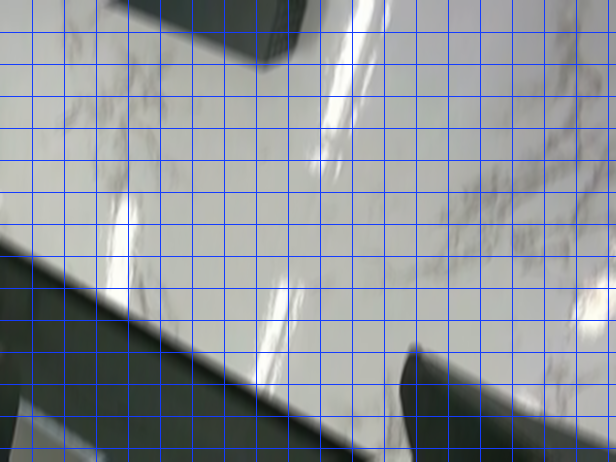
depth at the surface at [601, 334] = 0.26 metres
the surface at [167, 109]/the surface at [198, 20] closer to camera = the surface at [198, 20]
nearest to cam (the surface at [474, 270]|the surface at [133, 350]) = the surface at [474, 270]
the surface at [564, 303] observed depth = 0.26 metres
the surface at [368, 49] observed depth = 0.25 metres
